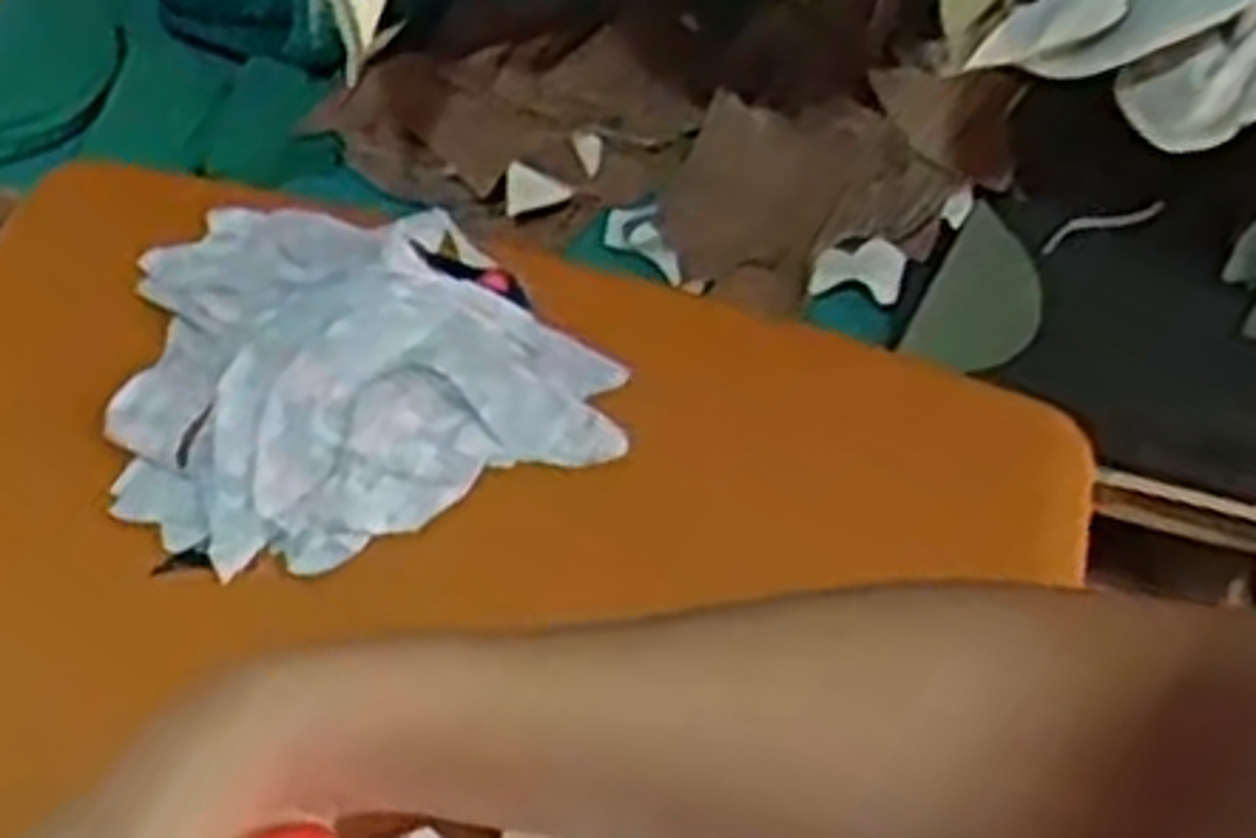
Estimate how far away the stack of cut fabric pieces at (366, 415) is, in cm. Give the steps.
Endpoints: (104, 436), (628, 436)
Actual size ~ 21.4 cm
Size in pixels = 628 - 104 = 524 px
Focal length ~ 1820 px
Depth = focal length * actual size / size in pixels = 1820 * 21.4 / 524 = 74.3 cm
